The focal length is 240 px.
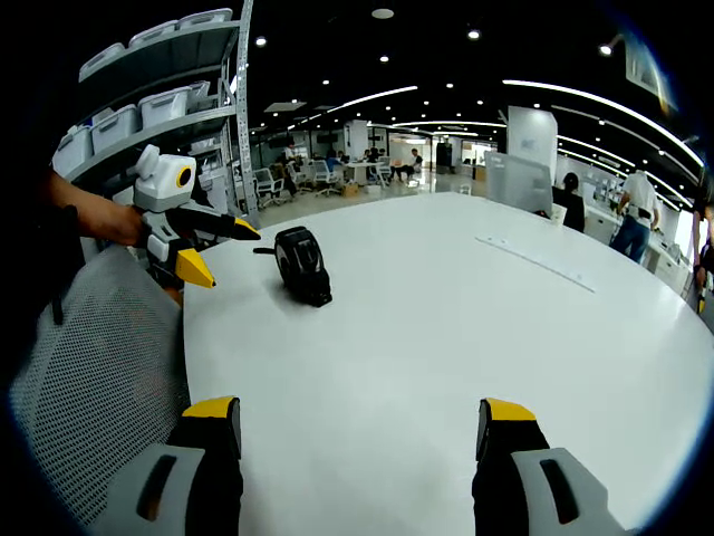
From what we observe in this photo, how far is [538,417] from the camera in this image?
13.7 centimetres

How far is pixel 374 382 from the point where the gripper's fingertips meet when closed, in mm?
71

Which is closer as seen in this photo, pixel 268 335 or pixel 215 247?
pixel 268 335

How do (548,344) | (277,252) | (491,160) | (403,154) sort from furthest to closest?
(403,154) > (491,160) > (277,252) > (548,344)

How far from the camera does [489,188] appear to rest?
0.969m

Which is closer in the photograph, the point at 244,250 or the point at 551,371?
the point at 551,371

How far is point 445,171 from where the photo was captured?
461.6 centimetres

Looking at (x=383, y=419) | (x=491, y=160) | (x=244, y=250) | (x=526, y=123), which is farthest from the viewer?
(x=526, y=123)

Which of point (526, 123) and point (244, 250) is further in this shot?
point (526, 123)

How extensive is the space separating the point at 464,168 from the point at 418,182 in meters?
1.284

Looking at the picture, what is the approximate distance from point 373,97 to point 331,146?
5.209 ft

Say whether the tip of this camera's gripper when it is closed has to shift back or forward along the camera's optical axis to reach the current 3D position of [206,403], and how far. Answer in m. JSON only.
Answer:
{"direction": "back", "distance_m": 0.038}

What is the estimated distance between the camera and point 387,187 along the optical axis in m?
4.493

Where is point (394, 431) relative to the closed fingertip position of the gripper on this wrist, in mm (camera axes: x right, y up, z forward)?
(22, -47, 26)

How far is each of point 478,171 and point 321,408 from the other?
19.112 ft

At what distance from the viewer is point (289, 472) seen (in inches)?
4.75

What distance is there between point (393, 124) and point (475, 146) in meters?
2.035

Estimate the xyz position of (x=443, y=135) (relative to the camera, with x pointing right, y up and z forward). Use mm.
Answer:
(2027, 3609, 4629)

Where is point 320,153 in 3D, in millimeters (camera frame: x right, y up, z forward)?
(-904, 3063, 4853)

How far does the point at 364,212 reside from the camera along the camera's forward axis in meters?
0.664

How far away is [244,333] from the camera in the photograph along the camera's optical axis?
24.7cm

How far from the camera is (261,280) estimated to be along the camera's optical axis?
34.9 cm

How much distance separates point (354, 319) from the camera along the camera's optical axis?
0.871 feet

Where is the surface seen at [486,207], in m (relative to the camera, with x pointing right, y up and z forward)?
(0.496, 0.303, 0.790)

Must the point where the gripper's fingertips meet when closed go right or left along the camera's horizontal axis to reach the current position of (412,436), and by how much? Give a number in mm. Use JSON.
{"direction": "right", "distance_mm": 35}

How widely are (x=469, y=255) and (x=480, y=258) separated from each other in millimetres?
23

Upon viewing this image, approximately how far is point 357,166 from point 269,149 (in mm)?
2112
